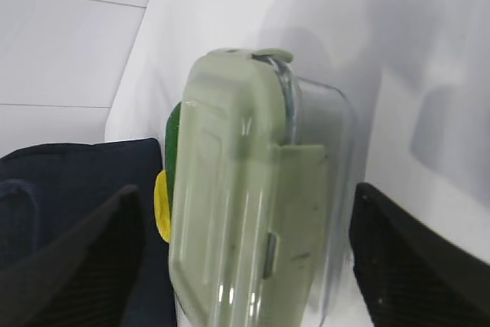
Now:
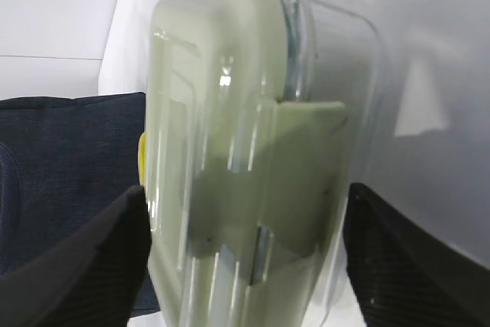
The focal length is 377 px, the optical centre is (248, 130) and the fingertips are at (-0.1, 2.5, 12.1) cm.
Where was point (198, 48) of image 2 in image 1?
[225, 112]
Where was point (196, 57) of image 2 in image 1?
[222, 119]
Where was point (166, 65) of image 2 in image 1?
[196, 124]
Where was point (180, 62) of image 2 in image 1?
[209, 122]
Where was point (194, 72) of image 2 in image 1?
[221, 129]
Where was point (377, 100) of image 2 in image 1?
[349, 144]
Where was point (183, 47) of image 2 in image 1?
[211, 112]
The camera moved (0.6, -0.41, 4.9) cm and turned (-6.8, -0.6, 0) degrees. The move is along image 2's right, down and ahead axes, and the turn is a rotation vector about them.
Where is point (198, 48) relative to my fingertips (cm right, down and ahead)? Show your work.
In image 1: (225, 112)
Lens distortion: small
With the camera's turn undone = (225, 112) rotated by (6.8, 0.6, 0) degrees = (229, 67)
Disparity in x = 229 - 198 = 31 px
Pixels from centre = 229 - 248 = -19 px
Depth = (focal length * move right - pixels from centre * move ahead) / disparity = (377 * 0.6 - (-19) * 4.9) / 31 = (226.2 - (-93.1)) / 31 = 319.3 / 31 = 10.3 cm
Right of the camera = (x - centre x) * depth / focal length = (198 - 248) * 10.3 / 377 = -1.4 cm
Down from the camera = (y - centre y) * depth / focal length = (48 - 130) * 10.3 / 377 = -2.2 cm
Offset = (right, down, depth) - fingertips = (-1.4, -2.2, 10.3) - (-0.1, 2.5, 12.1) = (-1.3, -4.7, -1.8) cm
Between the fingers? no
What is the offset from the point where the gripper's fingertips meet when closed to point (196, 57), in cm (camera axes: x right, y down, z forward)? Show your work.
In image 1: (222, 119)
Lens distortion: small
With the camera's turn undone = (222, 119) rotated by (6.8, 0.6, 0) degrees = (226, 74)
Disparity in x = 226 - 196 = 30 px
Pixels from centre = 226 - 248 = -22 px
Depth = (focal length * move right - pixels from centre * move ahead) / disparity = (377 * 0.6 - (-22) * 4.9) / 30 = (226.2 - (-107.8)) / 30 = 334 / 30 = 11.1 cm
Right of the camera = (x - centre x) * depth / focal length = (196 - 248) * 11.1 / 377 = -1.5 cm
Down from the camera = (y - centre y) * depth / focal length = (57 - 130) * 11.1 / 377 = -2.1 cm
Offset = (right, down, depth) - fingertips = (-1.5, -2.1, 11.1) - (-0.1, 2.5, 12.1) = (-1.4, -4.6, -1.0) cm
Between the fingers? no
